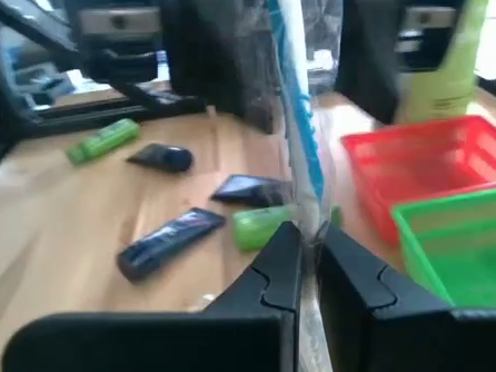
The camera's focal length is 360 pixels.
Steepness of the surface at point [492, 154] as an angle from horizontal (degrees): 77
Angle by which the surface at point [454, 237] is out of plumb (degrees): 13
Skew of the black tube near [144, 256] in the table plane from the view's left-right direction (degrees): 56
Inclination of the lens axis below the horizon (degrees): 36
